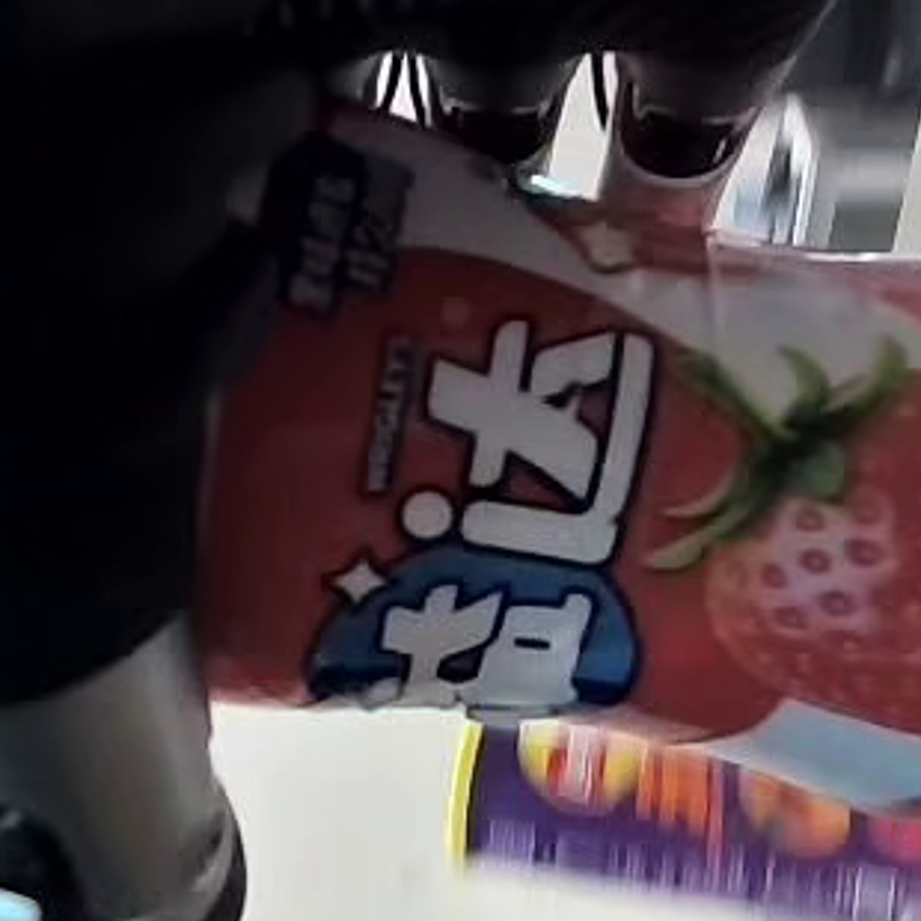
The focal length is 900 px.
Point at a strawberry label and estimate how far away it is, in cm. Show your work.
Pixel: (815, 515)
Opposite edges: (652, 732), (734, 246)
Span in pixels = √((734 - 652)² + (732 - 246)²) = 493 px
Actual span ≈ 5.3 cm
Distance = focal length × actual span / span in pixels = 900 × 5.3 / 493 = 9.7 cm
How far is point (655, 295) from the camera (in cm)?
8.9
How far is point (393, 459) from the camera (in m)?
0.085
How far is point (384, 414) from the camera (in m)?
0.085
